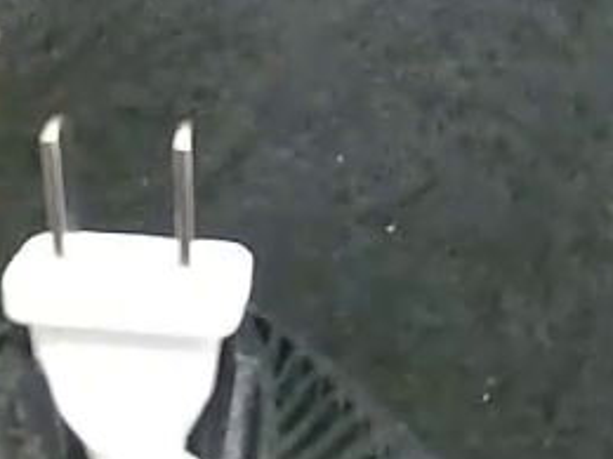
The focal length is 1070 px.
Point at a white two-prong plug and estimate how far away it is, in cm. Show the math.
Location: (133, 316)
Edges: (3, 302), (217, 360)
Size in pixels = √((217 - 3)² + (360 - 302)²) = 222 px
Physical size ≈ 2.4 cm
Distance from the camera = focal length × physical size / size in pixels = 1070 × 2.4 / 222 = 11.6 cm
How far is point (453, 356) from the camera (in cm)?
16.1
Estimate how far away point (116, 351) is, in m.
0.116
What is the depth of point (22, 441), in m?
0.111
